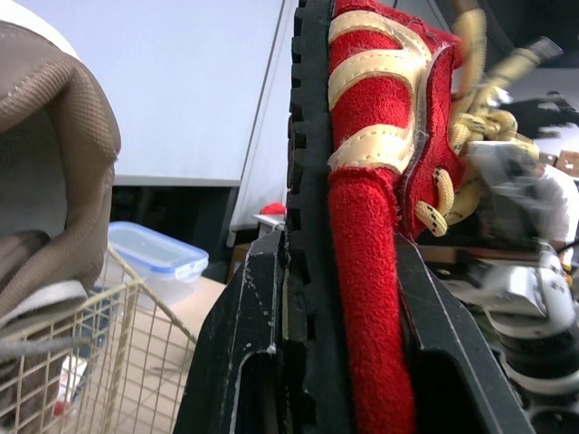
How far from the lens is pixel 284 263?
0.07 metres

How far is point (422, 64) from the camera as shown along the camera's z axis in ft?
0.32

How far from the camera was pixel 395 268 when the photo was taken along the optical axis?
64 millimetres

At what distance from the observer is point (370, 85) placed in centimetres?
8.5

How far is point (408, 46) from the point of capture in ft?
0.32

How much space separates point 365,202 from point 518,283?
0.553ft

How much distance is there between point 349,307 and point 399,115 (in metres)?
0.05

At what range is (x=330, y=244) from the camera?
0.07 meters

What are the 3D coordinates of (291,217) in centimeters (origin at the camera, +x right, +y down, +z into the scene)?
(0.0, 0.1, 7.6)

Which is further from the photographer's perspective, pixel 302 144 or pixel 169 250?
pixel 169 250

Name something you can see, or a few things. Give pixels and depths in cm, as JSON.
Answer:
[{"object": "shoe", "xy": [370, 272], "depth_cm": 6.1}]

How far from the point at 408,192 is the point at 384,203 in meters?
0.02

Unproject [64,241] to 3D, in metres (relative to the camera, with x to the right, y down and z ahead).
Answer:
(-0.088, 0.011, 0.135)

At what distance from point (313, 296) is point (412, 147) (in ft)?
0.15

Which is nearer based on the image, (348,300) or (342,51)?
(348,300)

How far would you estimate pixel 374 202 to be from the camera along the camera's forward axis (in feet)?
0.22

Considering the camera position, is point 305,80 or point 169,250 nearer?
point 305,80

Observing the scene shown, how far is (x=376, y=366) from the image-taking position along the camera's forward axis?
0.06m
